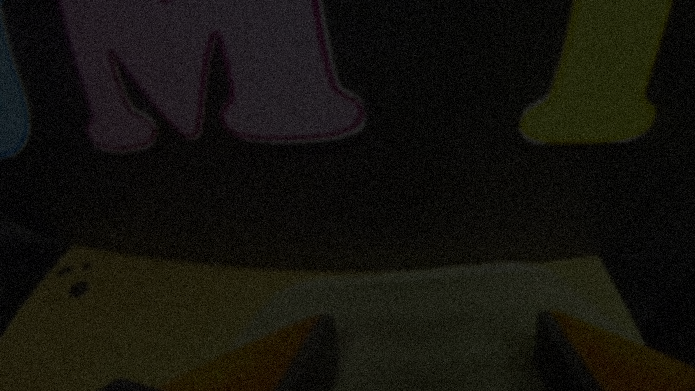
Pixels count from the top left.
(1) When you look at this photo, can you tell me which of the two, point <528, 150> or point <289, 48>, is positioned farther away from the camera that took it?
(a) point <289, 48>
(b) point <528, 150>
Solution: (b)
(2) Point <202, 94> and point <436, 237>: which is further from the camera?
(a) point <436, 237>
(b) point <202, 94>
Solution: (a)
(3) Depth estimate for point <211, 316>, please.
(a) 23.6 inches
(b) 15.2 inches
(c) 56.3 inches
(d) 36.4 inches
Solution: (a)
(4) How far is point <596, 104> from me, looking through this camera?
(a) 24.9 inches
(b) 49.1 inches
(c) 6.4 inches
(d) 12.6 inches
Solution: (d)
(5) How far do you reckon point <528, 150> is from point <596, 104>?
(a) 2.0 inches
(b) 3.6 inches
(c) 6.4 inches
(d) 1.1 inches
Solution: (b)
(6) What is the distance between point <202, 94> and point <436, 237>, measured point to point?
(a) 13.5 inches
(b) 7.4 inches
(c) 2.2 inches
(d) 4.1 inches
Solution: (a)
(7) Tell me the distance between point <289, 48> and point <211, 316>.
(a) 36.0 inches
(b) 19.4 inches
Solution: (b)
